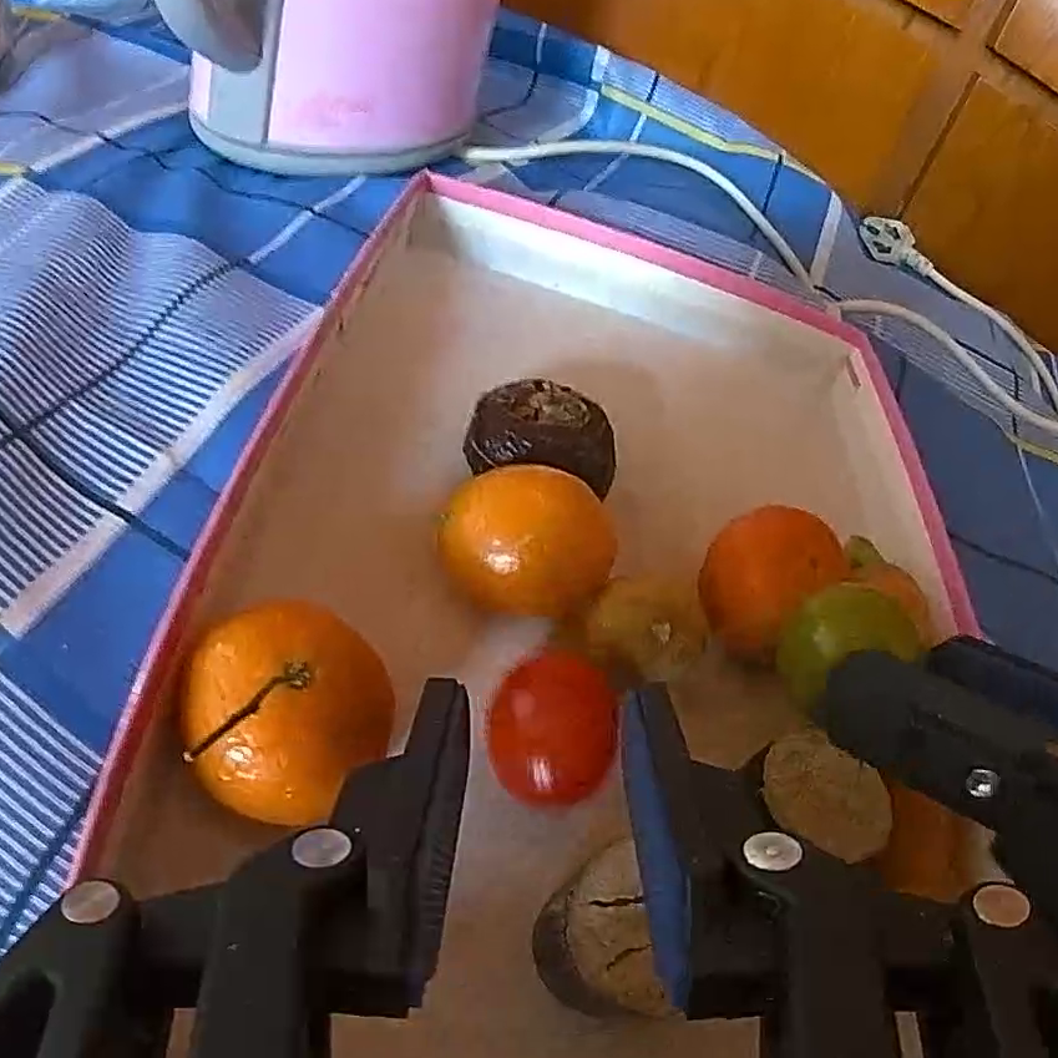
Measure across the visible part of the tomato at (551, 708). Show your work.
Actual size ~ 3.1 cm
Edges: (551, 648), (551, 805)
Apparent size = 805 - 648 = 157 px
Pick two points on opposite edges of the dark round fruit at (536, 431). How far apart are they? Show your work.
Actual size ~ 3.8 cm
Edges: (472, 419), (615, 446)
Apparent size = sqrt((615 - 472)**2 + (446 - 419)**2) = 146 px
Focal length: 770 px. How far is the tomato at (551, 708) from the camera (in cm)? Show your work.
Depth = focal length * actual size / apparent size = 770 * 3.1 / 157 = 15.2 cm
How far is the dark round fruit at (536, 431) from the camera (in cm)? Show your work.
Depth = focal length * actual size / apparent size = 770 * 3.8 / 146 = 20.0 cm
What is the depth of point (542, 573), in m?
0.163
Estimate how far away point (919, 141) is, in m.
0.419
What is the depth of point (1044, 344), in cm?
47.1
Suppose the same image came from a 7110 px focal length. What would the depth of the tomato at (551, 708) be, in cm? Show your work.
Depth = focal length * actual size / apparent size = 7110 * 3.1 / 157 = 140.4 cm
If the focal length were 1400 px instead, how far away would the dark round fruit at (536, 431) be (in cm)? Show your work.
Depth = focal length * actual size / apparent size = 1400 * 3.8 / 146 = 36.4 cm
